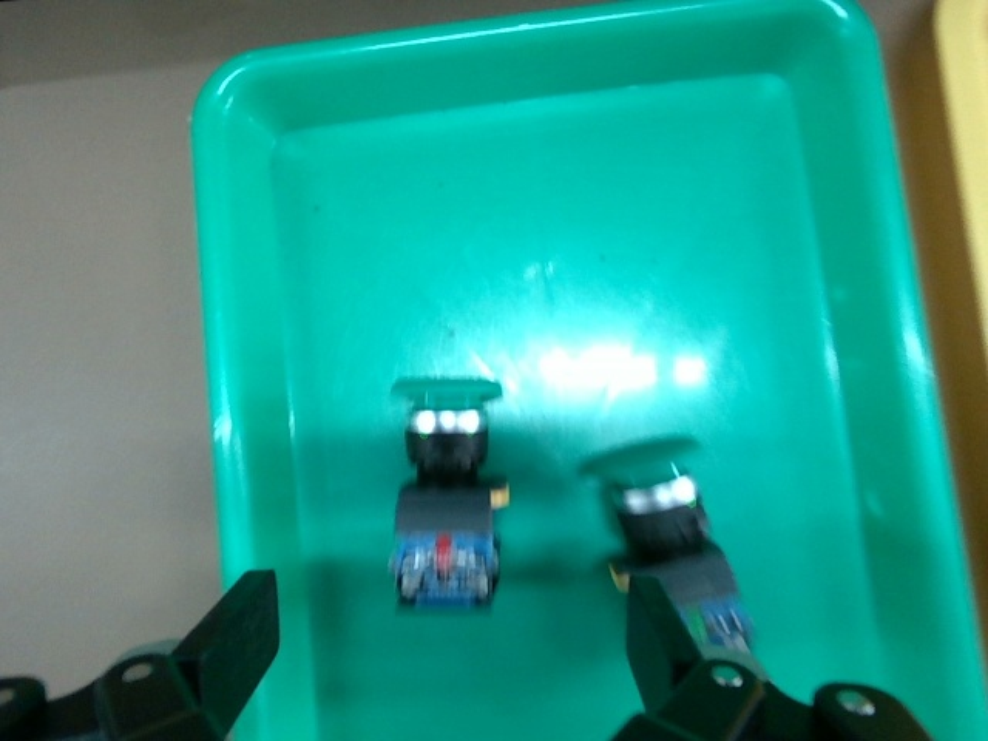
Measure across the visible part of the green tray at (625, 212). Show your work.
Real size ≈ 25.4 cm
Edges: (213, 412), (929, 361)
Size in the image = sqrt((929 - 213)^2 + (412 - 361)^2) = 718 px
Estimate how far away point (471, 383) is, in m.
0.235
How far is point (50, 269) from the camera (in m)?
0.247
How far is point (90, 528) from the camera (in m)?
0.236
